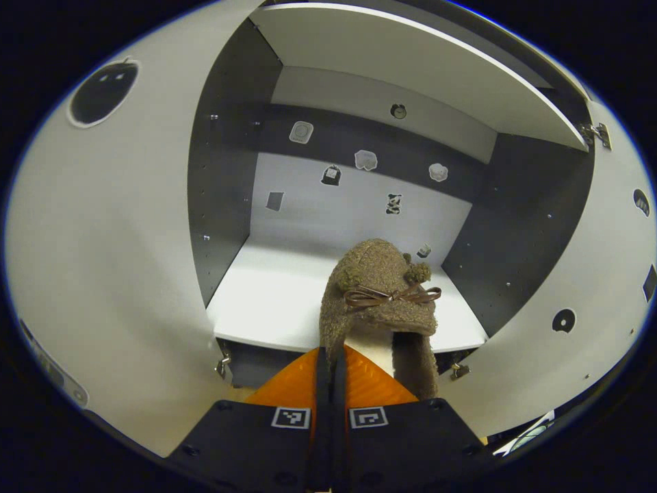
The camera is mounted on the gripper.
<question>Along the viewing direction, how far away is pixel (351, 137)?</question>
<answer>37.6 cm</answer>
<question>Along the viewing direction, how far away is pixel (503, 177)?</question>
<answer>34.0 cm</answer>
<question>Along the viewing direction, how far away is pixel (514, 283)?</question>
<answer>28.7 cm</answer>
